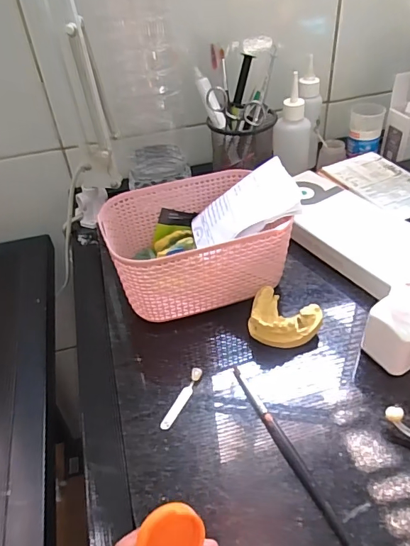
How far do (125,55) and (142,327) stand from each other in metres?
0.313

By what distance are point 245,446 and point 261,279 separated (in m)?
0.152

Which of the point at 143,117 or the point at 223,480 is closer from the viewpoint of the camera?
the point at 223,480

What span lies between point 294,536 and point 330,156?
20.00 inches

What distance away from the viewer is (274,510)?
0.934 feet

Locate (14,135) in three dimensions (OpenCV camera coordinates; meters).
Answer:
(-0.439, -0.318, 1.010)

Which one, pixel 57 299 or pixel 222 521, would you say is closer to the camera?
pixel 222 521

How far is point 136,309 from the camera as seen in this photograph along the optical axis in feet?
1.343

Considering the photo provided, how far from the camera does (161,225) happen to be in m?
0.470

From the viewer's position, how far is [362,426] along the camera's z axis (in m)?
0.322

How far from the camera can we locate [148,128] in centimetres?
53.4

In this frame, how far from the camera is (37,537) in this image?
34.7 centimetres

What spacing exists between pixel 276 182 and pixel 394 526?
0.284 metres

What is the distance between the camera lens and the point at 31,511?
0.362 metres

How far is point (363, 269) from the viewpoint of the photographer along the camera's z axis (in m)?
0.429

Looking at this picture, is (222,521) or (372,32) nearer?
(222,521)

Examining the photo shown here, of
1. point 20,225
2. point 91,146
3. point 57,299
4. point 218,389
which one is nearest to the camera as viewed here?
point 218,389

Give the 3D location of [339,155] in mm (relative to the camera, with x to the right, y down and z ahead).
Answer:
(194, -169, 632)

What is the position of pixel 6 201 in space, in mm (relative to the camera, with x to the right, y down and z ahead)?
(-415, -149, 916)

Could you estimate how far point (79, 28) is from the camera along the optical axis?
431 millimetres

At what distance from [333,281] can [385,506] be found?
0.703 ft

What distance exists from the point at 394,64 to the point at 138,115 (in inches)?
16.70

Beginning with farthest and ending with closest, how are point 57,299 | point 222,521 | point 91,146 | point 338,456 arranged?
point 57,299 > point 91,146 > point 338,456 > point 222,521
